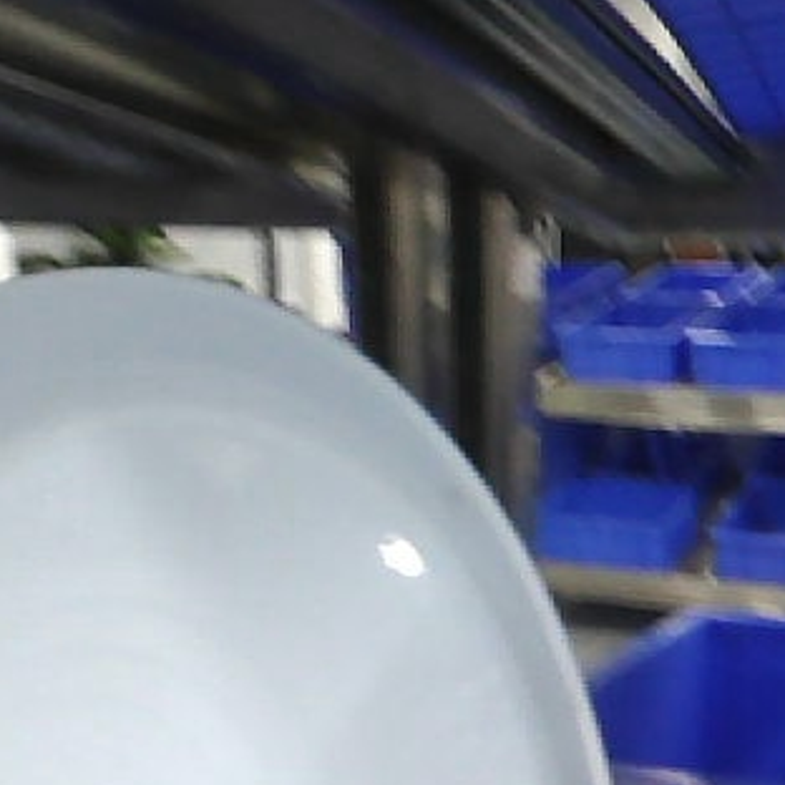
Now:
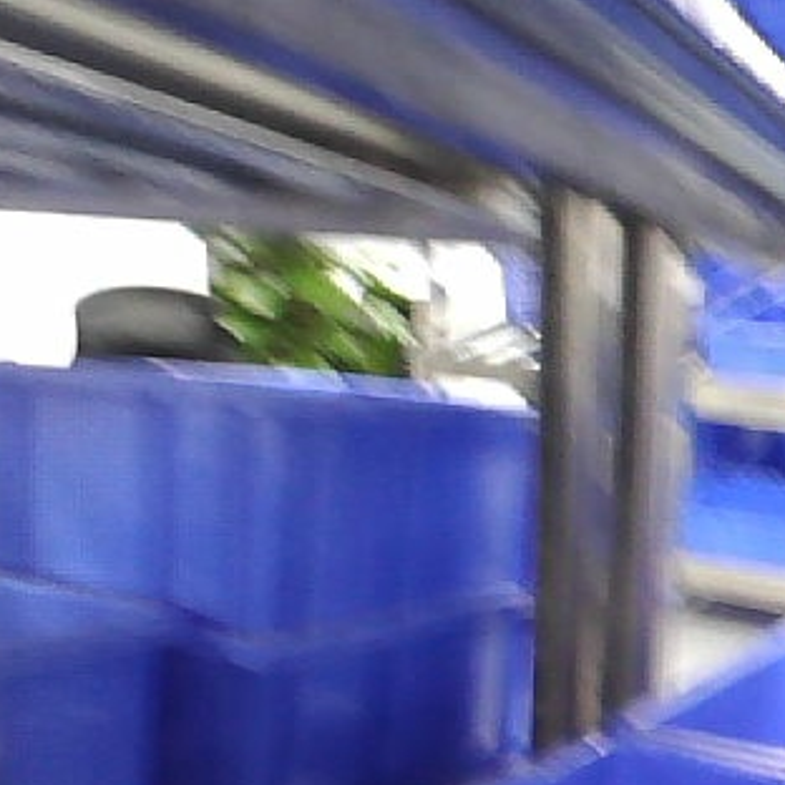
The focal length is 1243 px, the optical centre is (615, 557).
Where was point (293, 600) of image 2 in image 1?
hidden
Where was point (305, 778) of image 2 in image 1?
out of view
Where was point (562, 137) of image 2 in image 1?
[374, 60]
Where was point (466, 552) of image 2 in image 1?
hidden
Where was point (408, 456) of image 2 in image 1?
hidden
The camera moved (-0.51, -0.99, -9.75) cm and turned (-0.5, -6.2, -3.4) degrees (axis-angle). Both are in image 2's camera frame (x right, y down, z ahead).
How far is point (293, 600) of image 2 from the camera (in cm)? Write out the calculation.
Same point in image 1: hidden, so can't triangulate
Estimated depth ≈ 80.1 cm
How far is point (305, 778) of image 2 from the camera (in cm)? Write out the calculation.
Same point in image 1: out of view, so can't triangulate
Estimated depth ≈ 81.1 cm
